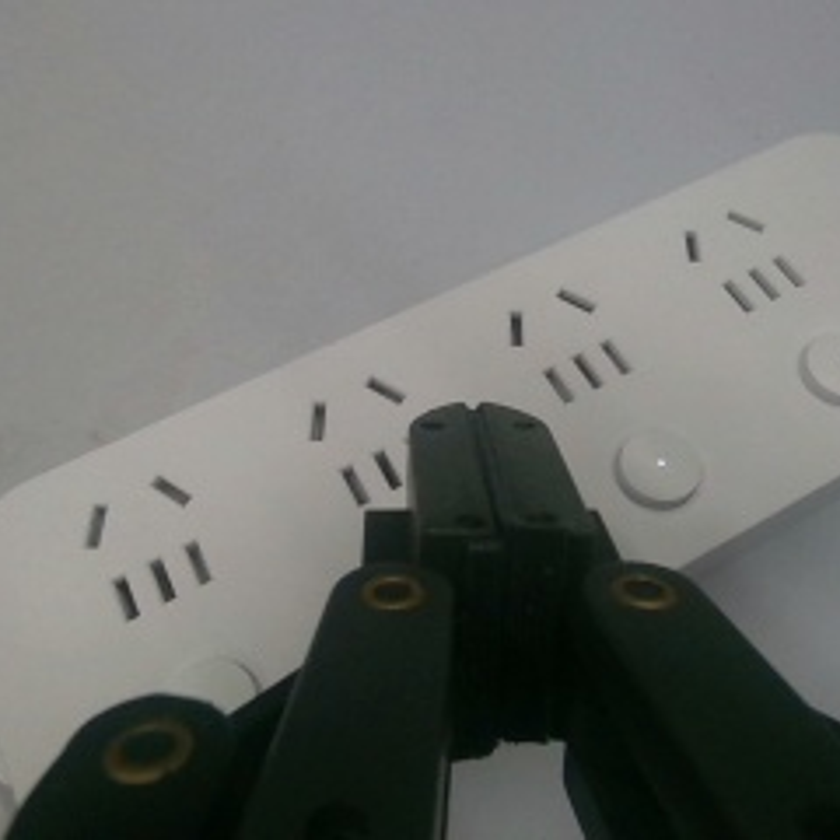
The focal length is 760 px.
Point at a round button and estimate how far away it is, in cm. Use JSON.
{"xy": [659, 467], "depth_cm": 13.2}
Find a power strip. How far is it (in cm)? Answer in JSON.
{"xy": [229, 474], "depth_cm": 13.4}
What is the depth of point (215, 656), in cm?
12.0
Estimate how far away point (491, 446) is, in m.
0.093
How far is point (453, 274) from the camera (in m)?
0.190
